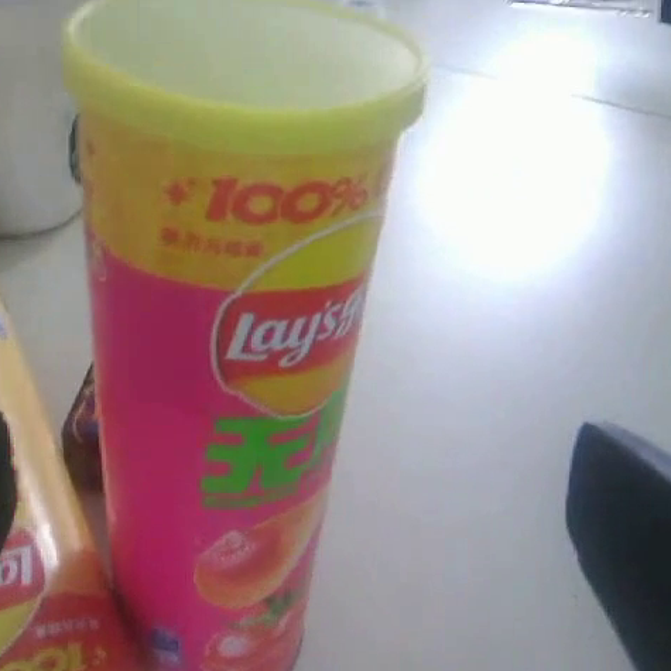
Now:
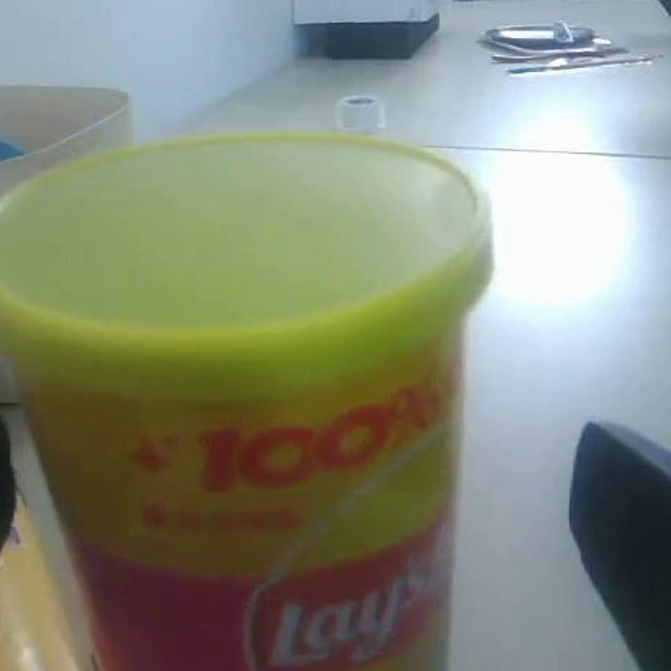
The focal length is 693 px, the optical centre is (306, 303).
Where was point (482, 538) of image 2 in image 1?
[404, 400]
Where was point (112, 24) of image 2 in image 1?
out of view
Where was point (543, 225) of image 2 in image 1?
[512, 152]
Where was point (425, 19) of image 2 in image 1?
out of view
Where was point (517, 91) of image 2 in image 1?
[516, 21]
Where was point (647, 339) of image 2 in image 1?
[580, 265]
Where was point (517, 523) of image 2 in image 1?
[436, 392]
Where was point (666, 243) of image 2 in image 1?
[617, 186]
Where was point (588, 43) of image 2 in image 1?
out of view
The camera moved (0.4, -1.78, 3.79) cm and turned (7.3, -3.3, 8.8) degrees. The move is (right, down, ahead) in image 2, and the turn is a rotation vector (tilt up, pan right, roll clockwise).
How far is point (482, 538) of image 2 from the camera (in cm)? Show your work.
Same point in image 1: (404, 400)
Lens distortion: small
Without the rotation = (404, 400) rotated by (-7.3, 3.3, -8.8) degrees = (469, 473)
Parallax in y = 473 - 538 = -65 px
Pixels from centre = 473 - 303 = 170 px
Depth = (focal length * move down - pixels from centre * move ahead) / parallax = (693 * (-1.78) - 170 * 3.79) / (-65) = (-1233.54 - 644.3) / (-65) = -1877.84 / (-65) = 28.9 cm
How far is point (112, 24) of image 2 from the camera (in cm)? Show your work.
Same point in image 1: out of view, so can't triangulate
Depth by eye ~ 77.0 cm
